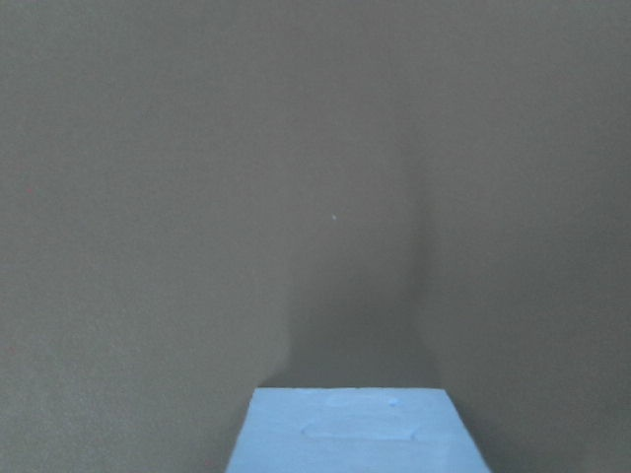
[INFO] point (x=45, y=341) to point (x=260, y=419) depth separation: 28 mm.
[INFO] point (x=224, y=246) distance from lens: 151 mm.
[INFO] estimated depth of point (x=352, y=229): 149 mm.
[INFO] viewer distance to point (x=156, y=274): 153 mm.
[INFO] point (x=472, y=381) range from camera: 153 mm.
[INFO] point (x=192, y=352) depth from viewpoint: 155 mm.
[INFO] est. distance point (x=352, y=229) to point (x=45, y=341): 112 mm.
